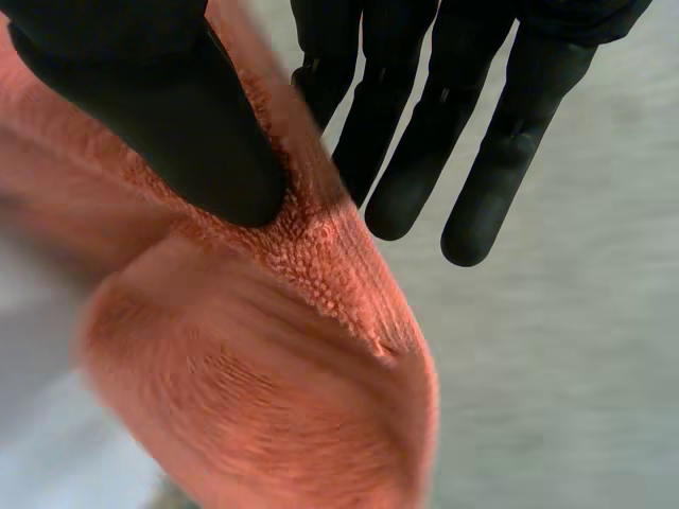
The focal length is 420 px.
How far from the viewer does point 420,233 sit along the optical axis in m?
0.643

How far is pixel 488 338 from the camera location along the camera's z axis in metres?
0.649

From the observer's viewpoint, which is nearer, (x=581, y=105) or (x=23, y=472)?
(x=23, y=472)

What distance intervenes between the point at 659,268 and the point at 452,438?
15.73 inches

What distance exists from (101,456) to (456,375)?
0.525 metres

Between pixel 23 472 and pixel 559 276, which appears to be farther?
pixel 559 276

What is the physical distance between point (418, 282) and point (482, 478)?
346 mm

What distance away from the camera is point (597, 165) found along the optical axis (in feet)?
1.877

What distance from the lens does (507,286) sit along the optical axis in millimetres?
630

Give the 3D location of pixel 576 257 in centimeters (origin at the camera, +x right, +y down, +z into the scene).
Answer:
(34.7, 0.9, 59.9)

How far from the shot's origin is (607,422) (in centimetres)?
62.2

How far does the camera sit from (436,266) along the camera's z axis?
648 mm

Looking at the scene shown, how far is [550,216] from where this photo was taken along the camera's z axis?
599mm

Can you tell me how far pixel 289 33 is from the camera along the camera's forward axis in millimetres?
652

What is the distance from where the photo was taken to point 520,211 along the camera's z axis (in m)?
0.609

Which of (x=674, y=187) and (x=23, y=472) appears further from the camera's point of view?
(x=674, y=187)

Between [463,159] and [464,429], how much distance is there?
43.4cm

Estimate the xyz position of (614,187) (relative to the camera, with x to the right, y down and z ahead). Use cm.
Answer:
(38.5, -8.8, 57.1)

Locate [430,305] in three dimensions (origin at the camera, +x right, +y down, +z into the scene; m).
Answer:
(0.149, 0.087, 0.661)

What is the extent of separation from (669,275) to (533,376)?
23.5 cm

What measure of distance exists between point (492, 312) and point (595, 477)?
0.301 meters
